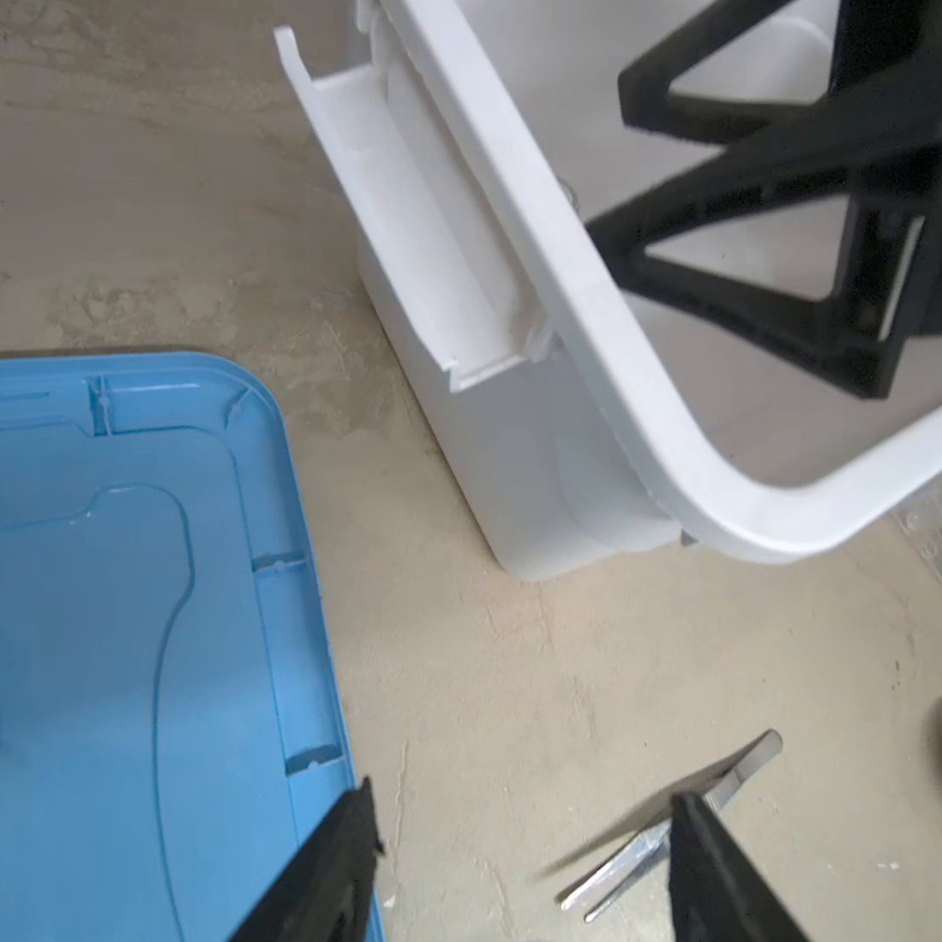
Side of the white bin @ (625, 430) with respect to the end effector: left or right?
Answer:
right
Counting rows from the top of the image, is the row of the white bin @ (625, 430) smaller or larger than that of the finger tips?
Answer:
smaller
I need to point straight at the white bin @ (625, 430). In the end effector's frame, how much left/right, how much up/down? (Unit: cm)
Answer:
2.3 to the right, 4.6 up
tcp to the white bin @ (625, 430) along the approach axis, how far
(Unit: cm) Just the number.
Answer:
5.0
